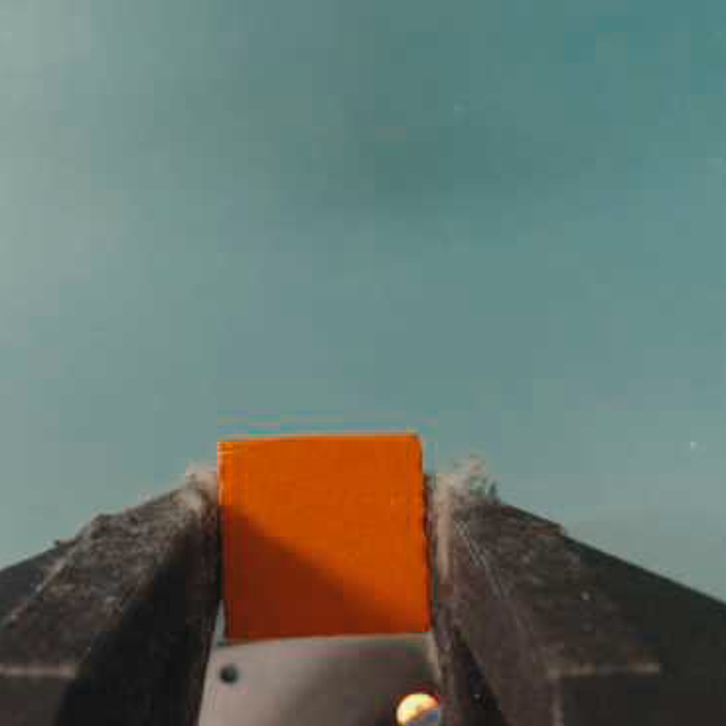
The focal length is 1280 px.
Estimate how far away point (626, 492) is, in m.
0.328
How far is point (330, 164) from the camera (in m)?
0.332
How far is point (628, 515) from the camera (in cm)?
32.8
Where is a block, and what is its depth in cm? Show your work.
Pixel: (324, 511)
Endpoints: (221, 540), (424, 531)
Size in pixels = sqrt((424 - 221)**2 + (540 - 531)**2) = 203 px
Physical size ~ 2.5 cm
Depth = focal length * physical size / size in pixels = 1280 * 2.5 / 203 = 15.8 cm
